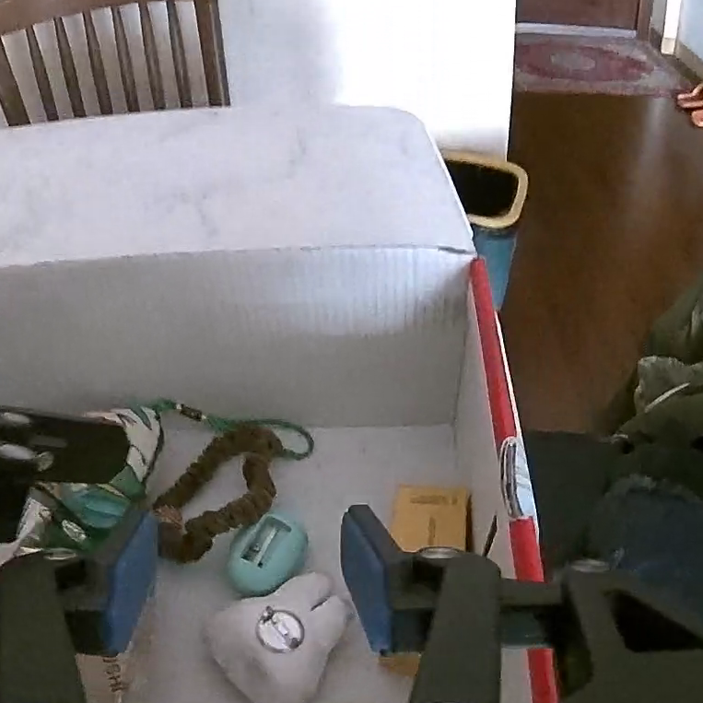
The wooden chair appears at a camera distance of 114.7 cm.
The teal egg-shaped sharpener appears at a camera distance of 27.7 cm.
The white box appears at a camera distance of 30.2 cm.
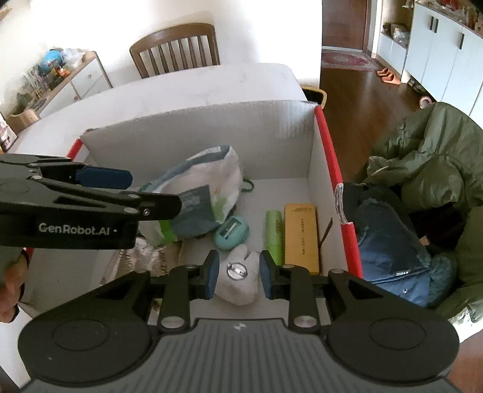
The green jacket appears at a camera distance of 38.3 cm.
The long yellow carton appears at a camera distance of 19.6 cm.
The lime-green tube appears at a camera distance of 21.8 cm.
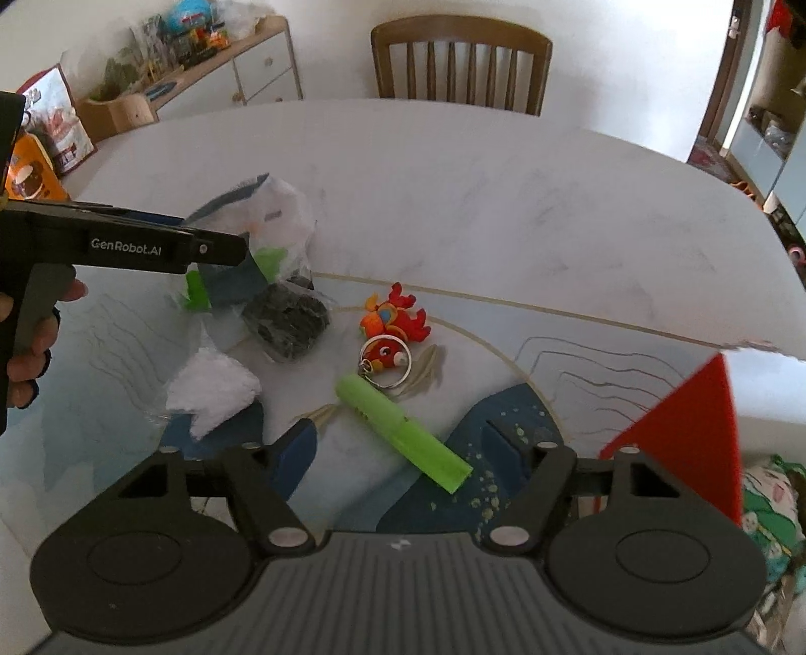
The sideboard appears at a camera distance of 61.3 cm.
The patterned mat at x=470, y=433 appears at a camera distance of 19.1 cm.
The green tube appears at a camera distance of 18.1 cm.
